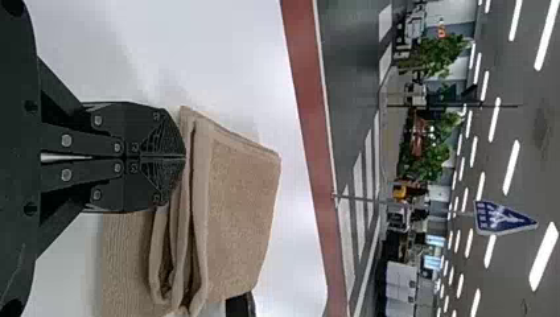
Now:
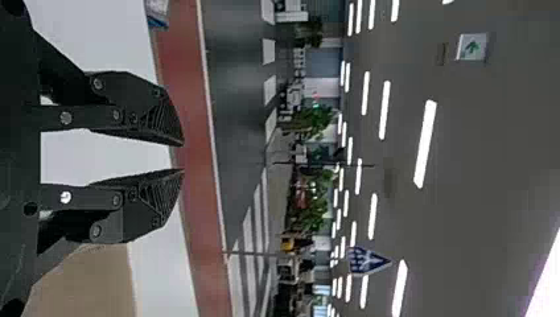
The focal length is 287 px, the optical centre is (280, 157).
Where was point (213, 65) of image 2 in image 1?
[324, 2]
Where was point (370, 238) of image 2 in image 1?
[505, 193]
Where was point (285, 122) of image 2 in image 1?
[402, 58]
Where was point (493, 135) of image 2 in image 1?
out of view
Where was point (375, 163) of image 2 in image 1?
[521, 103]
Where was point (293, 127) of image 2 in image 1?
[412, 64]
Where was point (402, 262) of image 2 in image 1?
[551, 225]
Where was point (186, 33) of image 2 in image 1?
out of view
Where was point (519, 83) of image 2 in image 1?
out of view
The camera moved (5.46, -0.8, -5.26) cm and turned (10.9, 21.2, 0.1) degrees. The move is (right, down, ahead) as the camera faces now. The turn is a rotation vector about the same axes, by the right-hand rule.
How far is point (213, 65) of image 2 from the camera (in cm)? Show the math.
In image 1: (324, 2)
Lens distortion: small
Without the rotation = (324, 2) rotated by (-10.9, -21.2, -0.1) degrees = (217, 66)
Shift in x = 217 − 213 = 4 px, too small to triangulate
Estimated depth ≈ 327.2 cm
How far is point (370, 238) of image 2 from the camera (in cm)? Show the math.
In image 1: (505, 193)
Lens distortion: small
Without the rotation = (505, 193) rotated by (-10.9, -21.2, -0.1) degrees = (372, 239)
Shift in x = 372 − 370 = 2 px, too small to triangulate
Estimated depth ≈ 719.0 cm
